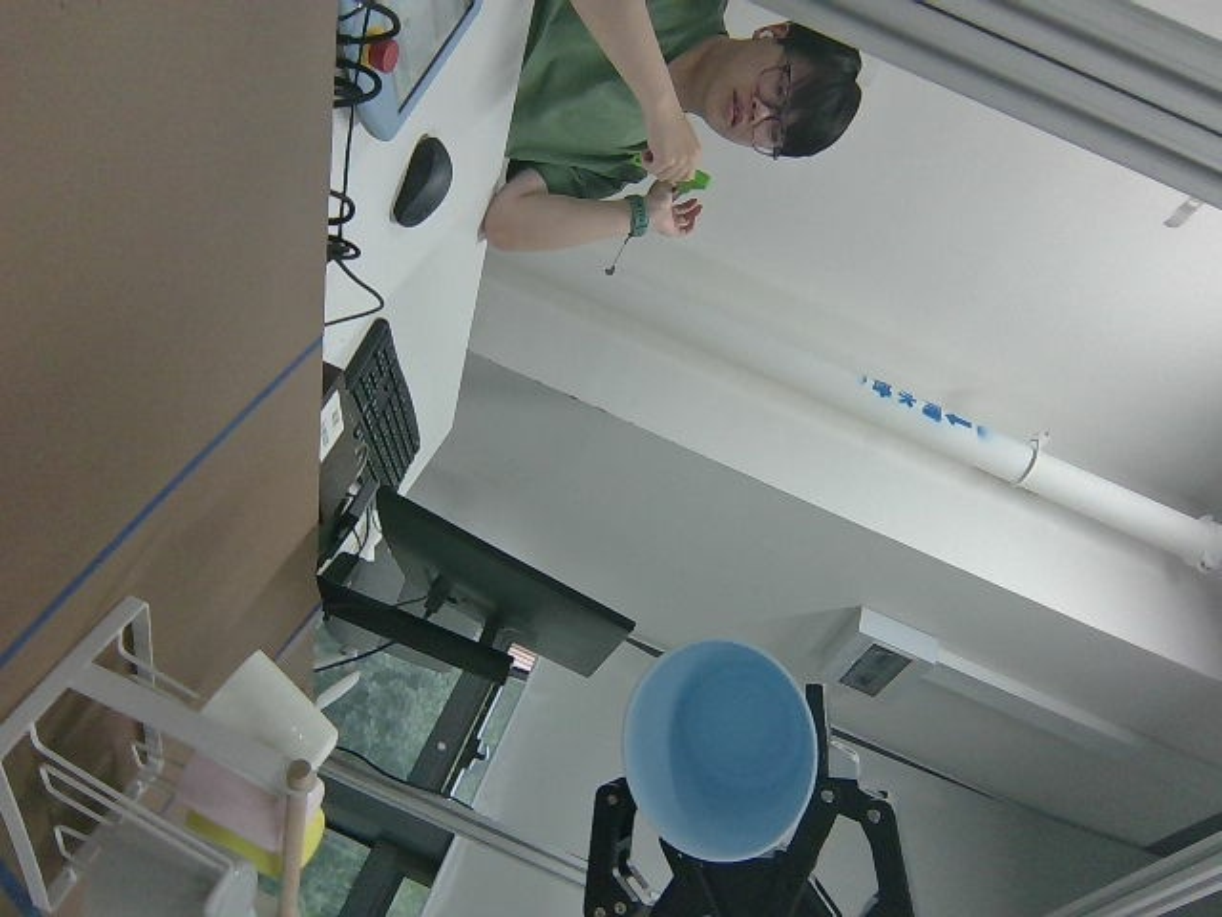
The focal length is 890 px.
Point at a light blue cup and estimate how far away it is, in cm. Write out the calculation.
Pixel: (718, 726)
Edge pixels: (623, 750), (816, 750)
Size in pixels = 816 - 623 = 193 px
Real size: about 8.1 cm
Depth = focal length * real size / size in pixels = 890 * 8.1 / 193 = 37.4 cm
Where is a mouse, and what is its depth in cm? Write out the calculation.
Pixel: (430, 170)
Edge pixels: (410, 225), (441, 141)
Size in pixels = sqrt((441 - 410)^2 + (225 - 141)^2) = 90 px
Real size: about 10.3 cm
Depth = focal length * real size / size in pixels = 890 * 10.3 / 90 = 101.9 cm
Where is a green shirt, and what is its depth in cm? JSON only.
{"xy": [579, 125], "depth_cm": 137.4}
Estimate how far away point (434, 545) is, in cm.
102.2
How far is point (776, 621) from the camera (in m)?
2.746
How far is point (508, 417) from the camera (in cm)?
251.9
